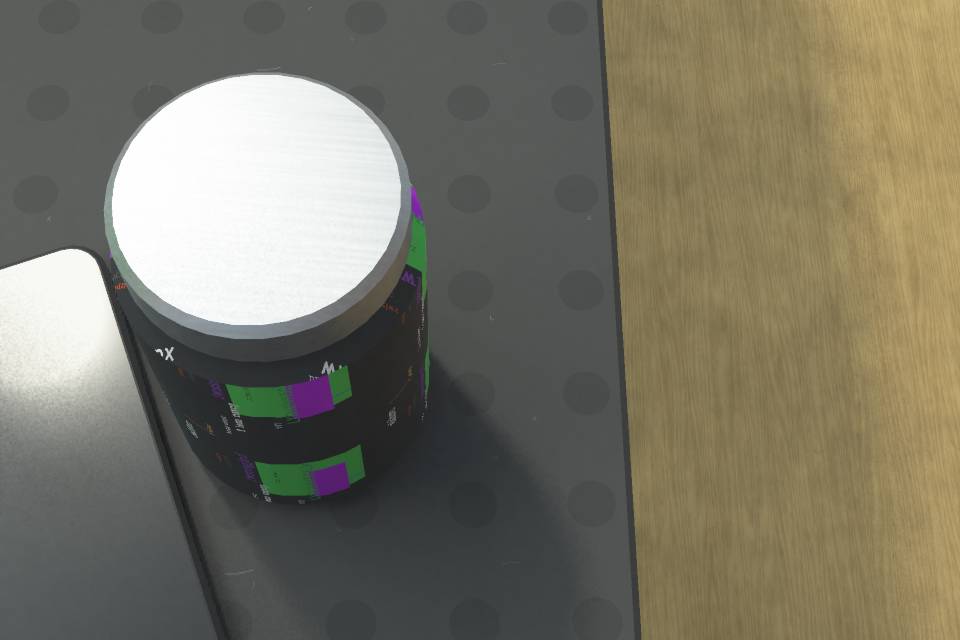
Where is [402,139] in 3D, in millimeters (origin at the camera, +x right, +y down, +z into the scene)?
(-22, -52, 407)

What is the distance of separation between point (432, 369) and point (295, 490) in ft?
0.18

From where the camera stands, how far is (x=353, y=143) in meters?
0.28

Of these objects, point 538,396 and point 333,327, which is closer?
point 333,327

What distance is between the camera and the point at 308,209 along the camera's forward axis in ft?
0.91

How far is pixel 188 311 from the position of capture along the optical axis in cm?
26.8

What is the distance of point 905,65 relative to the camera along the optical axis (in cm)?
150.1

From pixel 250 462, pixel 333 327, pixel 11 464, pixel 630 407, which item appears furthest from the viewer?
pixel 630 407

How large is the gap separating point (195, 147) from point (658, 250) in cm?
114.3

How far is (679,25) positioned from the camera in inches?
59.72

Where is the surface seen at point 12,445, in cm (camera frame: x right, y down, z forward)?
(-11.8, 3.2, 35.7)

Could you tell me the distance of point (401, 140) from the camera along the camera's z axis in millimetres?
407

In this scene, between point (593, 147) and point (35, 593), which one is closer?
point (35, 593)

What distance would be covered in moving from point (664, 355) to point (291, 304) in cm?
110.6

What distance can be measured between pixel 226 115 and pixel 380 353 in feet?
0.19

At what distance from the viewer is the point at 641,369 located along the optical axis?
1.35 m

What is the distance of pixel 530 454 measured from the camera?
0.37 meters

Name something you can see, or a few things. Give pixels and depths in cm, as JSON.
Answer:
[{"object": "jar", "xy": [276, 282], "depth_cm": 27.1}]
